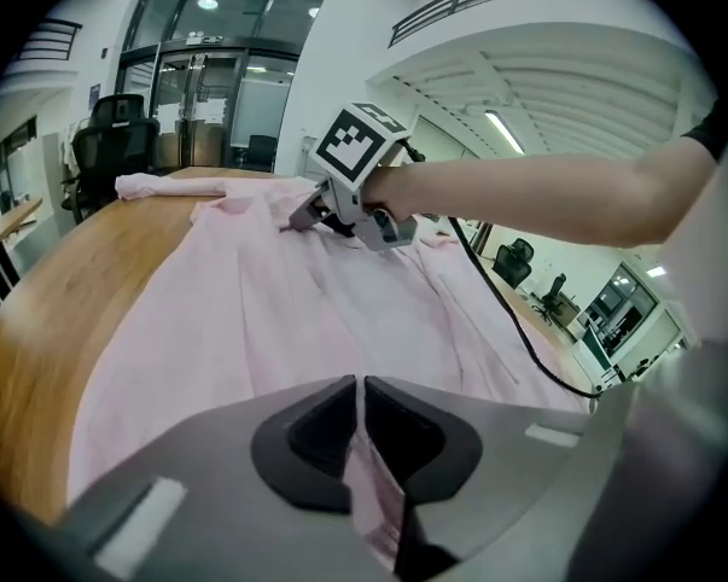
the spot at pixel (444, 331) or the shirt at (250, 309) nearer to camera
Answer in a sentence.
I'd say the shirt at (250, 309).
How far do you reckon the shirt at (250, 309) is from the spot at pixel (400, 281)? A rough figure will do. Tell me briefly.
About 0.17 m, straight-line.
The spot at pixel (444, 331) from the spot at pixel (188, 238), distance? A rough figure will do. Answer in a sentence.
They're about 0.31 m apart.
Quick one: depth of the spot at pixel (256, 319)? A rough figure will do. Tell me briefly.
Somewhere near 0.13 m.
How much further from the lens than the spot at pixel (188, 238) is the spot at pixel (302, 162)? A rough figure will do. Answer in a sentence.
My estimate is 2.55 m.
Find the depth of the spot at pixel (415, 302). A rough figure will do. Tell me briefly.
Somewhere near 0.21 m.
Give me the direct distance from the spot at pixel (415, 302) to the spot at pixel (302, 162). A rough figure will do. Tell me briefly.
Around 3.57 m.
